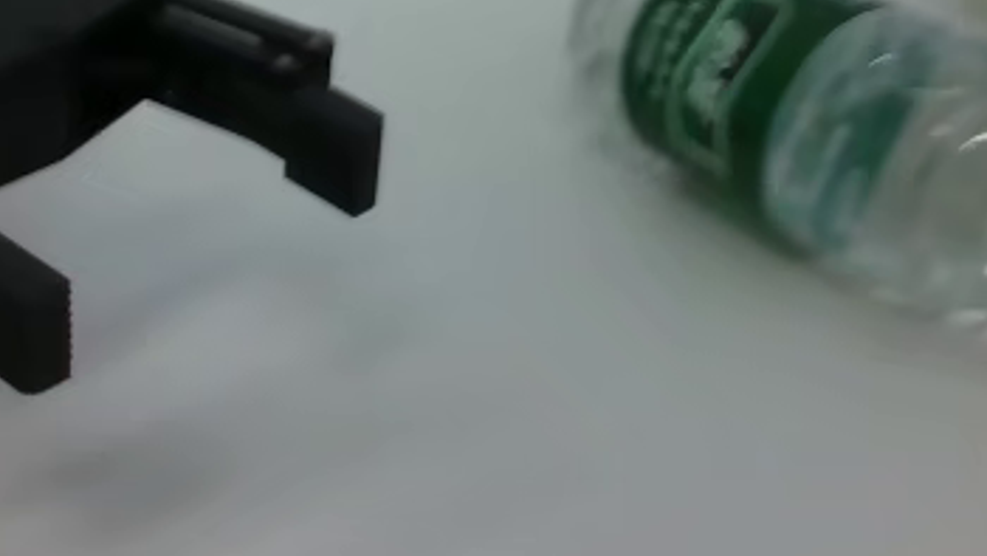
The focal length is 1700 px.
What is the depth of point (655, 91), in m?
0.425
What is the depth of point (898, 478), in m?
0.354
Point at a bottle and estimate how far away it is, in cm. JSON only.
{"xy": [855, 122], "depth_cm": 38.1}
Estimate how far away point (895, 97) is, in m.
0.379
